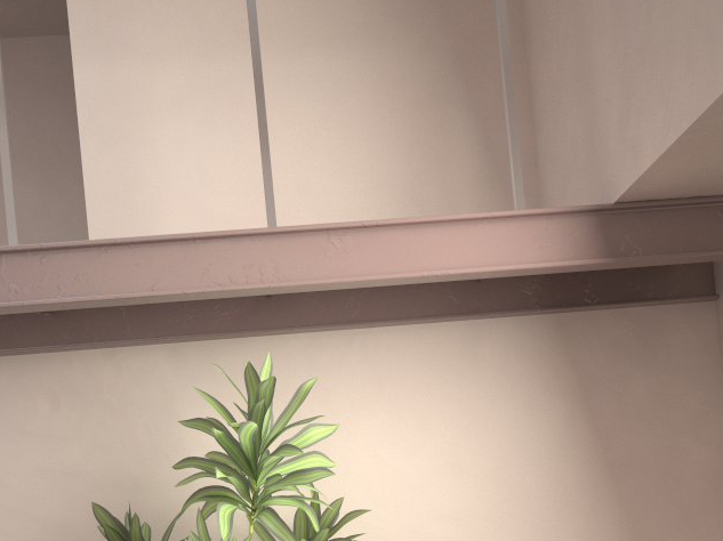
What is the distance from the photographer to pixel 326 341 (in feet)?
14.3

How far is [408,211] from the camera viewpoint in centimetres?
464

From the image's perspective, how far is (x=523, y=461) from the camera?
14.1ft

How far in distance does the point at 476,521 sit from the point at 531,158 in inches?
62.4

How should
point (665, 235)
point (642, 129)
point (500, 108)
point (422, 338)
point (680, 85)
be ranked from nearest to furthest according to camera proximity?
point (680, 85), point (642, 129), point (665, 235), point (422, 338), point (500, 108)

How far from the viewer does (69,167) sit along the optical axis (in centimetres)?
633

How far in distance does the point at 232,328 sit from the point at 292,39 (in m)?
1.28

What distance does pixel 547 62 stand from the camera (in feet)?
15.0

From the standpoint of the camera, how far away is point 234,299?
434 cm

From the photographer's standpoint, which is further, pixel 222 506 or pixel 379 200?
pixel 379 200

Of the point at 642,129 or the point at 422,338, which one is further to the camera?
the point at 422,338

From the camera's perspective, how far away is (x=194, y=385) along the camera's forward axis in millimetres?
4246

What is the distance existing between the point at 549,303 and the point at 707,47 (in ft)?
5.04

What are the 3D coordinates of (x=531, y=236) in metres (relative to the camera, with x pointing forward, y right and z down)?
(3.80, 0.59, -0.11)

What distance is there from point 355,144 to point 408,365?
0.98 m

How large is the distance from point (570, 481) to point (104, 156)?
7.76ft

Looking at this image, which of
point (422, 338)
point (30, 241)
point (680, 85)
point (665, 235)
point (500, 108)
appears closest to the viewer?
point (680, 85)

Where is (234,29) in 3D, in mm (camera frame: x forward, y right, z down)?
(4770, -536, -974)

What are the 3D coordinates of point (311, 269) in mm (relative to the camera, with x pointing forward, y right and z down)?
(3689, -173, 1)

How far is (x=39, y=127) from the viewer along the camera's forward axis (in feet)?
20.9

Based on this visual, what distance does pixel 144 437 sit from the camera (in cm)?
417

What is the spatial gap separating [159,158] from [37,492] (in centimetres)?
149

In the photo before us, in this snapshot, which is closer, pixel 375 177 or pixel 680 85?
pixel 680 85
